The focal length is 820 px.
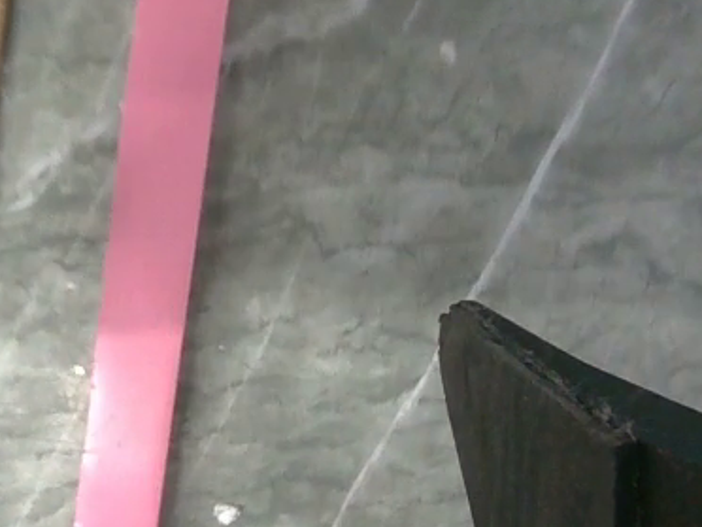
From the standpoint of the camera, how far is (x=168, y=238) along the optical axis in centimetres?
20.1

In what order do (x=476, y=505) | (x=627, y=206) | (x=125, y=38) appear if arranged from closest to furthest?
(x=476, y=505) < (x=125, y=38) < (x=627, y=206)

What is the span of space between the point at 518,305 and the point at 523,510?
105 mm

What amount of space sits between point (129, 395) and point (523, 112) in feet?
0.40

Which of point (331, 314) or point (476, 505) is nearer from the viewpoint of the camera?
point (476, 505)

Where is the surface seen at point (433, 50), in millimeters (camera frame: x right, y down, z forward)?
(19, -51, 198)

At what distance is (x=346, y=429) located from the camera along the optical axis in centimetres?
21.6

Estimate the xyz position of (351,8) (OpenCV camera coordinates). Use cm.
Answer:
(0.0, -6.1, 19.4)

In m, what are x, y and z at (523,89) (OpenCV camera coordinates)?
(0.041, -0.042, 0.202)

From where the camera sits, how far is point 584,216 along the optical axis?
0.21 metres

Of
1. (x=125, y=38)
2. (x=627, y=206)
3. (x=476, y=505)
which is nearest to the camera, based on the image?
(x=476, y=505)

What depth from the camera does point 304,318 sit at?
209 millimetres

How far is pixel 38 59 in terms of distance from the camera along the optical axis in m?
0.19

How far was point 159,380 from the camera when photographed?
209 mm

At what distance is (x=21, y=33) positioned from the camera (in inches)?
7.37

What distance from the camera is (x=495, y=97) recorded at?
202mm

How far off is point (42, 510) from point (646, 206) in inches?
6.83

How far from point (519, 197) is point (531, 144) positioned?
1.3 cm

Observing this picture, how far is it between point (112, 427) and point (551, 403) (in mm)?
140

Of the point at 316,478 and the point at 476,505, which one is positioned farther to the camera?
the point at 316,478

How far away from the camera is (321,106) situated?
0.651 ft

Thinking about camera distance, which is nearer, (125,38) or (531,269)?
(125,38)

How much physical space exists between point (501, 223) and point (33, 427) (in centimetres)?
13.1
